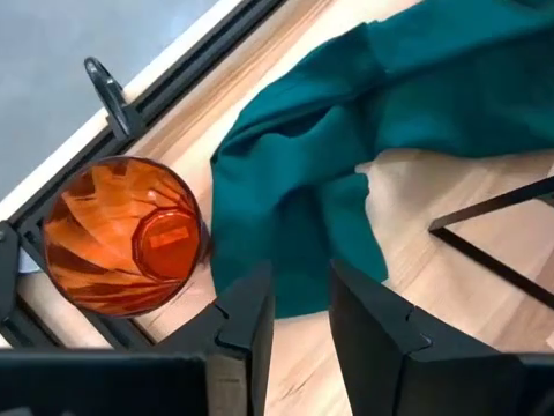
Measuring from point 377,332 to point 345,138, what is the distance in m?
0.242

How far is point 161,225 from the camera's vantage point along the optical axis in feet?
0.982

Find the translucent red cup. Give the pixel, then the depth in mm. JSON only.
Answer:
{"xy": [126, 236], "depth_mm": 287}

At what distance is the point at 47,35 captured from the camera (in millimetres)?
1276

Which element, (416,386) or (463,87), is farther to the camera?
(463,87)

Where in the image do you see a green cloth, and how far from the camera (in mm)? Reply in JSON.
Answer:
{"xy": [386, 127], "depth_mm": 288}

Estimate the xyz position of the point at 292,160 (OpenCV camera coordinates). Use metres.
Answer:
(0.011, -0.033, 0.262)

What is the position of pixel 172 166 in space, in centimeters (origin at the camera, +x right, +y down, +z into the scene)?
(-8.8, -3.4, 31.4)

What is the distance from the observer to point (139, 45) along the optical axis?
1.269 m

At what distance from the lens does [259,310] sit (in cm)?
7.2

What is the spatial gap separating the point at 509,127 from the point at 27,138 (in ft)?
4.495

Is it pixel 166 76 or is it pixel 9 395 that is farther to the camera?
pixel 166 76

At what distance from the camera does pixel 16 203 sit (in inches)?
12.13

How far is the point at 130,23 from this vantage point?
1.284 metres

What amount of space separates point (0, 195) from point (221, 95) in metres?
1.196

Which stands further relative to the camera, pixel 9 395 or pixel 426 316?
pixel 426 316

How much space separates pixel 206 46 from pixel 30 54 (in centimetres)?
128.2

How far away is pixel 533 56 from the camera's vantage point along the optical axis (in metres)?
0.283

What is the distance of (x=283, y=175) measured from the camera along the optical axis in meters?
0.258
